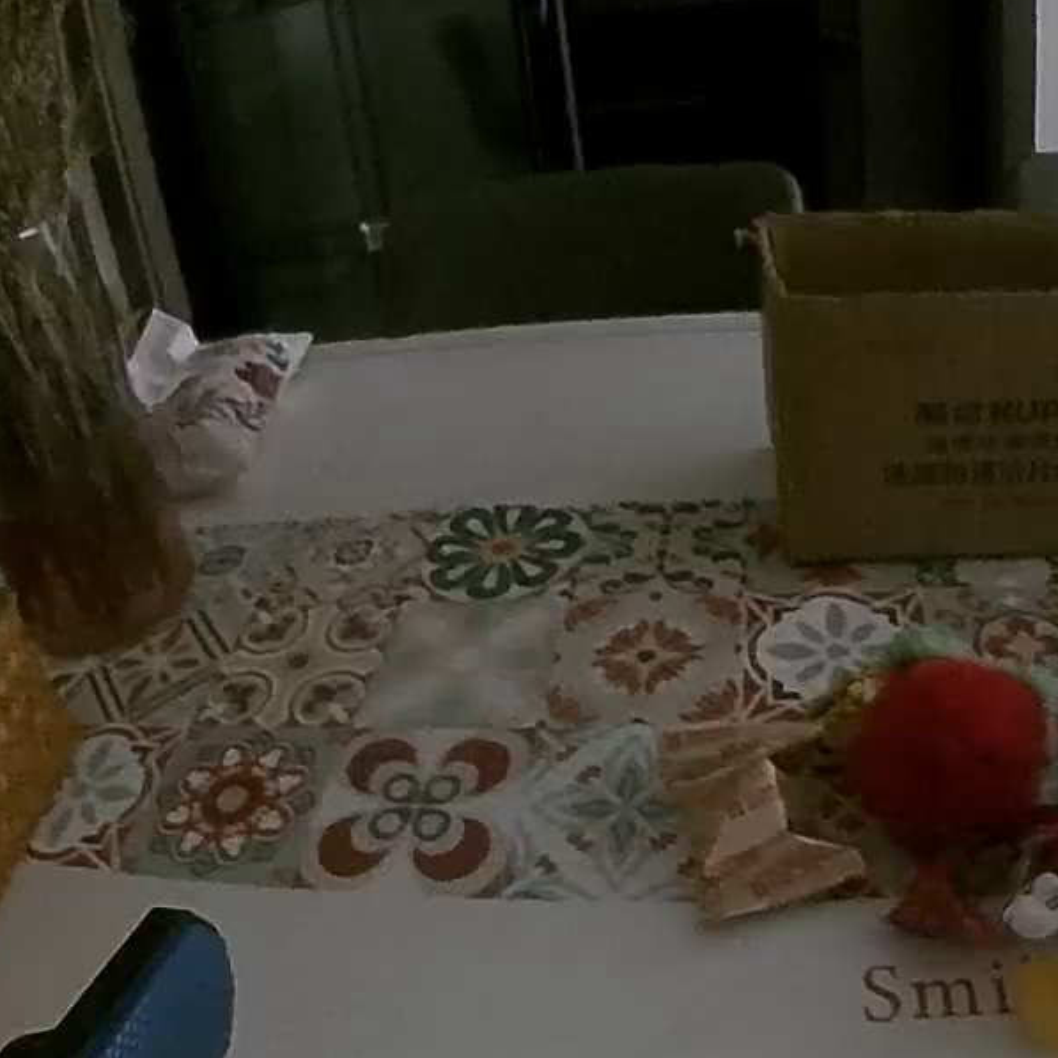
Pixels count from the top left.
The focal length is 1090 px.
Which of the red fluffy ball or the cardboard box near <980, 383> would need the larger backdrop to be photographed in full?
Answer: the cardboard box
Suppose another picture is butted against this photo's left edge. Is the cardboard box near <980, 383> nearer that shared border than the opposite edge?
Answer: no
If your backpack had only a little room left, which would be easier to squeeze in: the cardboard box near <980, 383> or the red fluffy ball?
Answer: the red fluffy ball
